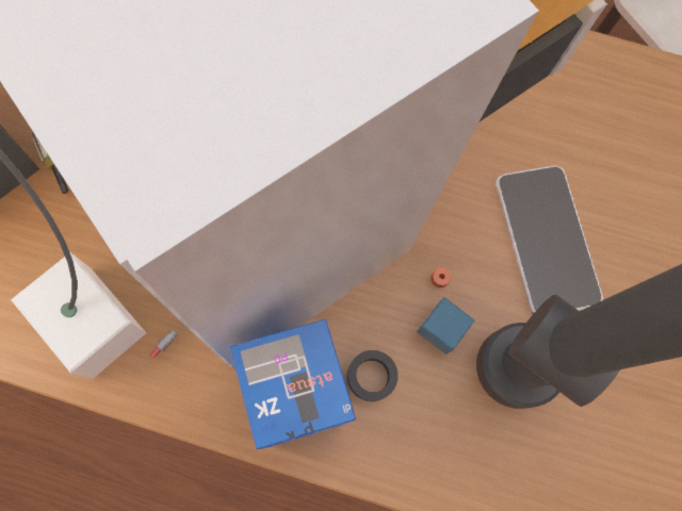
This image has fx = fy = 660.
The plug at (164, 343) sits 25.5in from the camera.
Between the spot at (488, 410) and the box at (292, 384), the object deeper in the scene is the spot at (488, 410).
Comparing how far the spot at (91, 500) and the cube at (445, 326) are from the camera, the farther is the spot at (91, 500).
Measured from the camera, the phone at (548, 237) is 27.5in away.
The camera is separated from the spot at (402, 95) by 11.6in.
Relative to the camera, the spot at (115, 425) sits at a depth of 59.3in.
